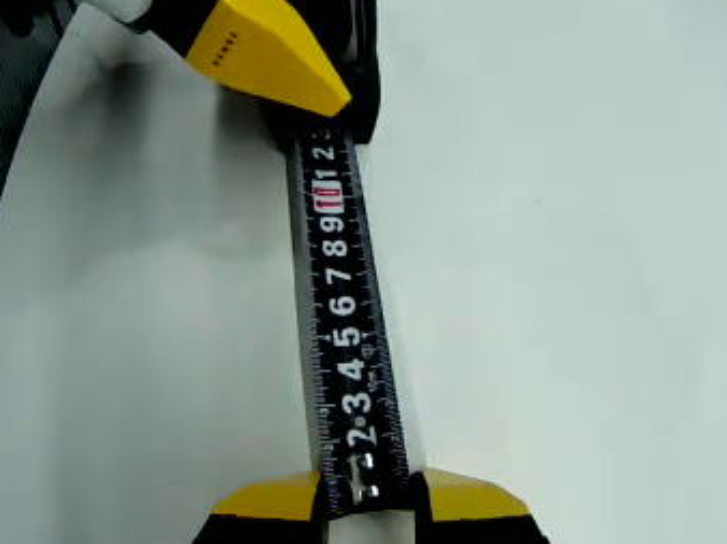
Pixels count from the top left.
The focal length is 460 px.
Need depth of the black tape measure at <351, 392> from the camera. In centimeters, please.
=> 12
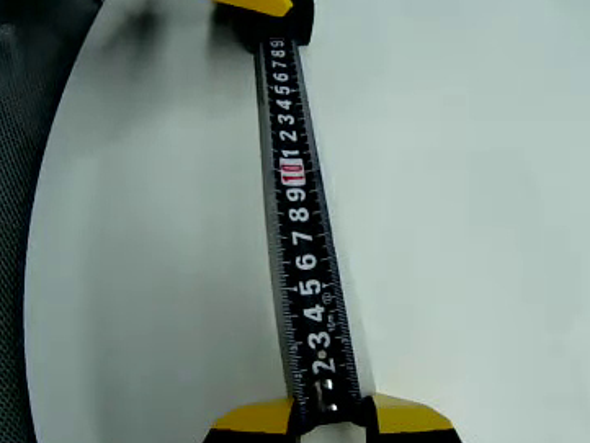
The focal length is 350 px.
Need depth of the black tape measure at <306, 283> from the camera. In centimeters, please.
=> 13
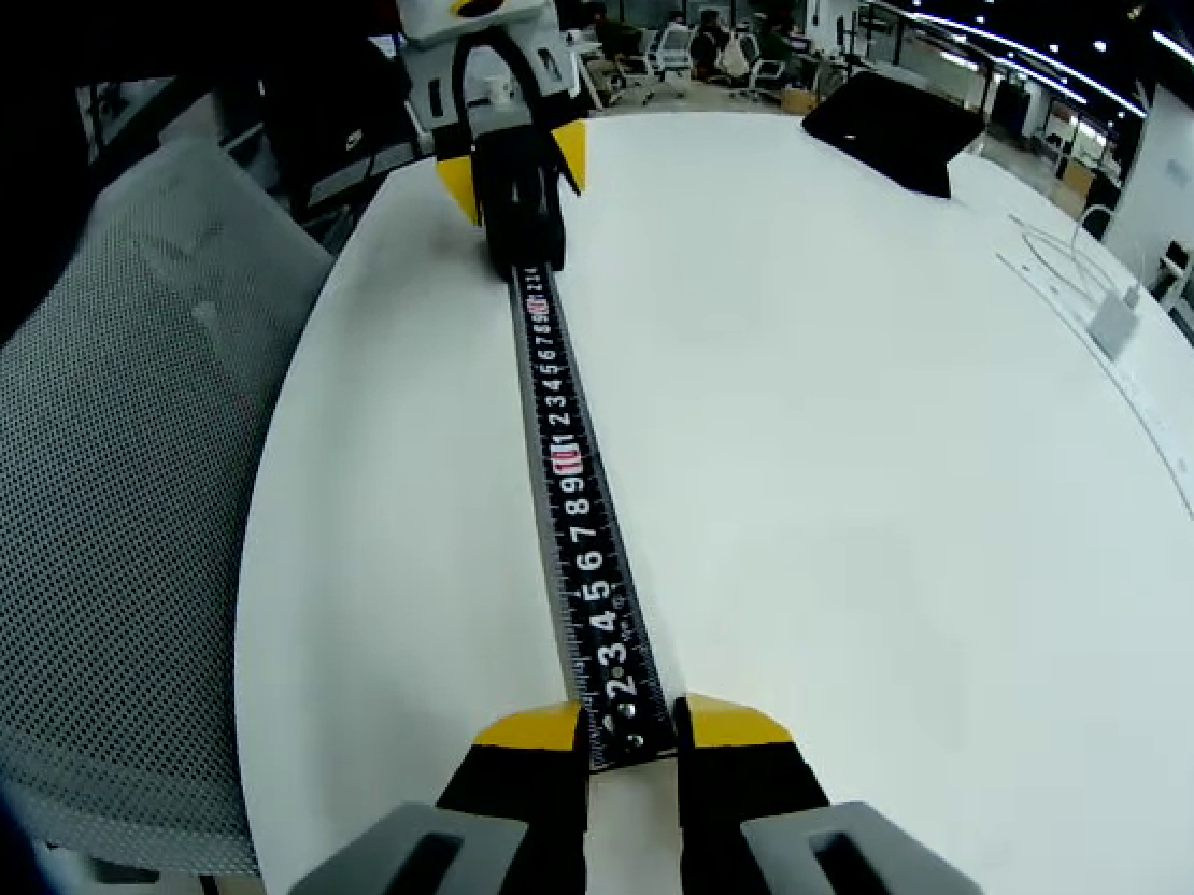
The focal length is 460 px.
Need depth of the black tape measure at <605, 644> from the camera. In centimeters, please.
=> 12
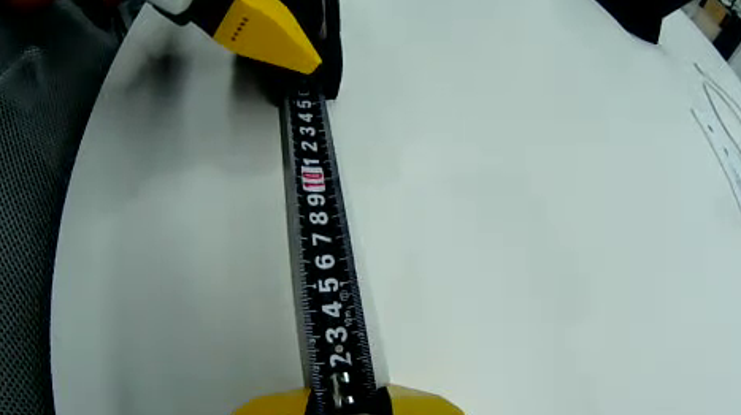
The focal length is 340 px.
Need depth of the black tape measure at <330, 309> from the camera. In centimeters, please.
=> 13
